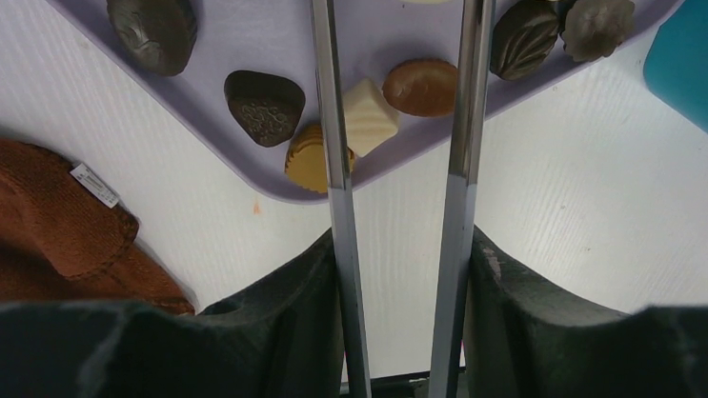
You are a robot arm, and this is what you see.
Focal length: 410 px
Seen from the wrist camera, the reddish-brown cloth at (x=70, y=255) is offset from the fingertips by 15.7 cm to the left.
The distance from the fingertips to the lilac tray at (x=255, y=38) is 9.4 cm.
Compared with the jaws, the chocolate at (x=149, y=8) is off to the left.
Relative to the end effector, the white tag falls on the left.
The approach-axis offset between the TCP and the chocolate at (x=149, y=8) is 4.7 cm.
The reddish-brown cloth has a depth from the camera of 19.1 cm.
